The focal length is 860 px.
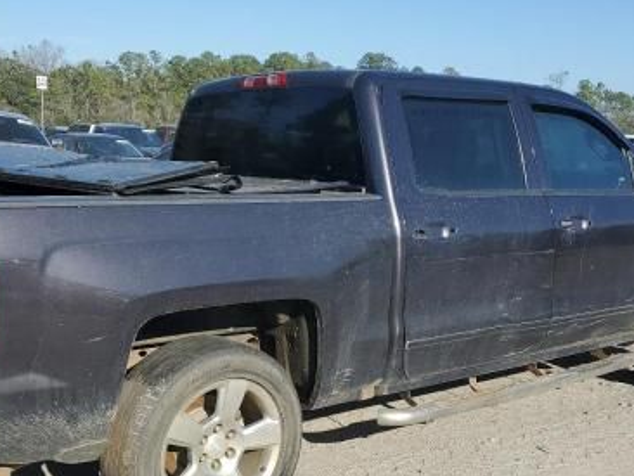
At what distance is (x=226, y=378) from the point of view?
10.9 feet

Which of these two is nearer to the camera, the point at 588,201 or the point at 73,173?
the point at 73,173

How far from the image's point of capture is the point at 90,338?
297 centimetres

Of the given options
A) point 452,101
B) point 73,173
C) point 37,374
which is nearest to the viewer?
point 37,374

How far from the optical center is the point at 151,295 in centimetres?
308

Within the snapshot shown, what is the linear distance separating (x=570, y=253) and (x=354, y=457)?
61.4 inches

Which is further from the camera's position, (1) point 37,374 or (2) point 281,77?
(2) point 281,77

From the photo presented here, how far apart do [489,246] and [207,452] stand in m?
1.71

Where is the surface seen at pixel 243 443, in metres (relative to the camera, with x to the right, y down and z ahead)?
(-0.30, 0.83, 3.43)

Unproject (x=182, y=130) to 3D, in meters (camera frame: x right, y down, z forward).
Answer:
(-0.79, -0.63, 5.07)

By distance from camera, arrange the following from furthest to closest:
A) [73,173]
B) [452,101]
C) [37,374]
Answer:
[452,101]
[73,173]
[37,374]

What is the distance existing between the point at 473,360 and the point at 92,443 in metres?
2.00

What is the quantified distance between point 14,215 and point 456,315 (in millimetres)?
2150

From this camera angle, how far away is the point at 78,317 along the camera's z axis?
2924 mm

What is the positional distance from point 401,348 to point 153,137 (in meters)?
21.0

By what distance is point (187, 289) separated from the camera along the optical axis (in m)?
3.17

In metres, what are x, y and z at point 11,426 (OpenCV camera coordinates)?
(-1.05, 0.65, 2.88)

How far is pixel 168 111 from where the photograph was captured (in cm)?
5692

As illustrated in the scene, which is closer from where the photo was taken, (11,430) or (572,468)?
(11,430)

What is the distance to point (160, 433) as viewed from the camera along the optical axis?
3.15m

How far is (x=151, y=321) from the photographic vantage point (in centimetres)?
345

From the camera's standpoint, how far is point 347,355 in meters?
3.75

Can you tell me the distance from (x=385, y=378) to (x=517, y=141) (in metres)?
1.51
